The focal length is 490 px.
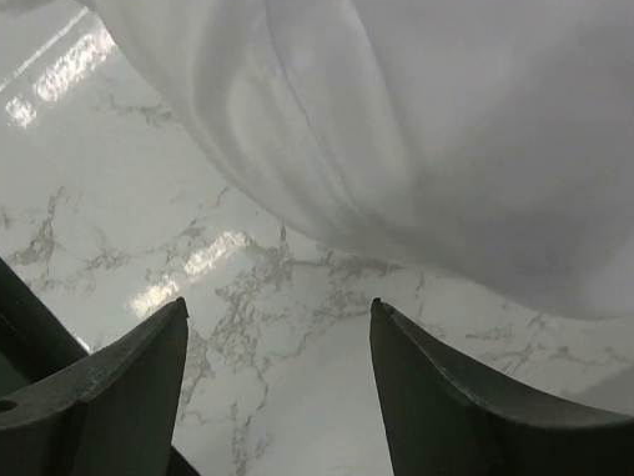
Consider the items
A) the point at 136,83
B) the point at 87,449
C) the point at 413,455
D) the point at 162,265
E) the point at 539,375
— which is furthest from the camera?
the point at 539,375

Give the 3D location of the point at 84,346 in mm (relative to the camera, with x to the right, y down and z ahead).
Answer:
(-128, 60, 259)

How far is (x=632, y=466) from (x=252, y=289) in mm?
217

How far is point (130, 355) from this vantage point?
0.323 feet

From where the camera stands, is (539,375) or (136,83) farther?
(539,375)

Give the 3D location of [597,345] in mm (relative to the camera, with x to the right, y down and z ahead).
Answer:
(150, 58, 269)

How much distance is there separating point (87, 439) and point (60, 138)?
7.75 inches

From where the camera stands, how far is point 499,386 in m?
0.086

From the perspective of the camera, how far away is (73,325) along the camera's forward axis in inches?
10.05

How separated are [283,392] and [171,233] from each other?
0.108 m

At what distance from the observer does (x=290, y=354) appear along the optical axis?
0.865 feet

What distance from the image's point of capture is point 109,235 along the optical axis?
0.794ft

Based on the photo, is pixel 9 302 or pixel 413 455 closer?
pixel 413 455

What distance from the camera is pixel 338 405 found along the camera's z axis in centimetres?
27.4

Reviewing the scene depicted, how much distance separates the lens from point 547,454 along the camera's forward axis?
0.052m

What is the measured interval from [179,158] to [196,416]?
0.481 feet

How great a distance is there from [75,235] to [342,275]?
0.455ft

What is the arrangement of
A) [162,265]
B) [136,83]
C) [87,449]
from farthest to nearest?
1. [162,265]
2. [136,83]
3. [87,449]

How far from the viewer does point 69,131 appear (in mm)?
227

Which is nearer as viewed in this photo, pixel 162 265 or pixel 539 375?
pixel 162 265

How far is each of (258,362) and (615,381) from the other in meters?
0.196

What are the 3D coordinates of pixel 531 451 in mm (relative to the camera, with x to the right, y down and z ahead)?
(24, 24, 55)

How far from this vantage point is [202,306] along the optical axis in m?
0.254
